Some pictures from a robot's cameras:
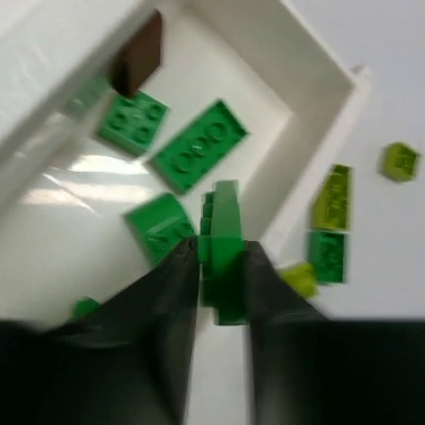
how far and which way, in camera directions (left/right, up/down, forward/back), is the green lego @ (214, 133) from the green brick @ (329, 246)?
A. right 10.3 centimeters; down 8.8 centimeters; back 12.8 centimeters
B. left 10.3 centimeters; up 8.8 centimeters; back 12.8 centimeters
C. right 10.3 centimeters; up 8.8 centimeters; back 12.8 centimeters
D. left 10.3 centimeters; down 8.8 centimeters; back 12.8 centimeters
B
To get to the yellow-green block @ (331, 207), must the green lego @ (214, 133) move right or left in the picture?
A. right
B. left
A
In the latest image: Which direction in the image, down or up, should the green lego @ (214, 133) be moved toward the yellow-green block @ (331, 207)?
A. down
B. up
A
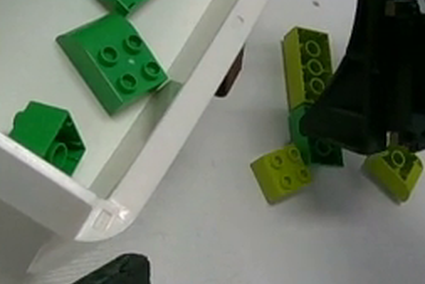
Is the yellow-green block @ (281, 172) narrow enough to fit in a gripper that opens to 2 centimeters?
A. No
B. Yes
A
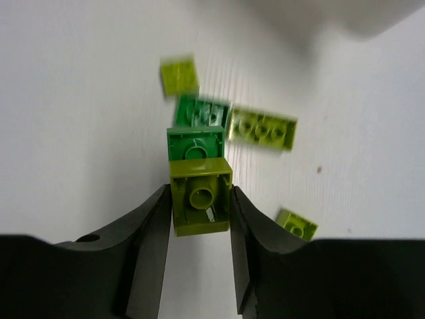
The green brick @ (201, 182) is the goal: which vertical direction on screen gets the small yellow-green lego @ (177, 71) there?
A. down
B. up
A
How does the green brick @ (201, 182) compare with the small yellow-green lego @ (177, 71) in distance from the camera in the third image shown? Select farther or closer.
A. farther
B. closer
B
